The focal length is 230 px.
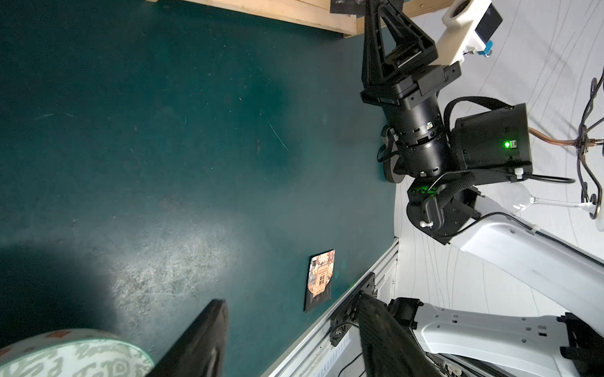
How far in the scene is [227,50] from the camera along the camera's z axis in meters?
0.22

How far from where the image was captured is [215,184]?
233 mm

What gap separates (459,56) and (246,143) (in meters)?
0.23

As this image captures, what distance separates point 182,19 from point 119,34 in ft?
0.17

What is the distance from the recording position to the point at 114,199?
169 millimetres

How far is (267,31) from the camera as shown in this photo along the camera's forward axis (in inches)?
10.08

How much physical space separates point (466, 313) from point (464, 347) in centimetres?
5.5

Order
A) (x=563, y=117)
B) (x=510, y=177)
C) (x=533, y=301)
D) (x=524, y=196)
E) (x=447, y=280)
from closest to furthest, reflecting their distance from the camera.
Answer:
(x=510, y=177)
(x=524, y=196)
(x=563, y=117)
(x=533, y=301)
(x=447, y=280)

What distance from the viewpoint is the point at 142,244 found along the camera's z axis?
18.9cm

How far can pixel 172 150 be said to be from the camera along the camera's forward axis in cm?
19.6

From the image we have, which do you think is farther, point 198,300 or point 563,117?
point 563,117

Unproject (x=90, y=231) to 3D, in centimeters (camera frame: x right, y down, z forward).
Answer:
(-15.2, 2.9, 16.1)

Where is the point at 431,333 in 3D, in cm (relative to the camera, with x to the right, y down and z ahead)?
(22.5, 23.7, 41.5)

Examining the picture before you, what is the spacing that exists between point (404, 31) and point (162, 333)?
35.8 centimetres

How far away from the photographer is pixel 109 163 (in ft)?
0.54

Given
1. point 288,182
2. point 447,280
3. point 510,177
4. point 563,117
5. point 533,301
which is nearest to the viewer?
point 510,177

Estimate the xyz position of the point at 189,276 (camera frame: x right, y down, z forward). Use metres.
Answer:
(-0.111, 0.081, 0.224)

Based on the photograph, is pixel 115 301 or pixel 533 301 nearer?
pixel 115 301

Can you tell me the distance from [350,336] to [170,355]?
580mm

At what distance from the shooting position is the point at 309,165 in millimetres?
351

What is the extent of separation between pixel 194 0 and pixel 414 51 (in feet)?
0.66

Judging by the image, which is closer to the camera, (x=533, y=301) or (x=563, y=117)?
(x=563, y=117)

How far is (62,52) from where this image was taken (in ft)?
0.45
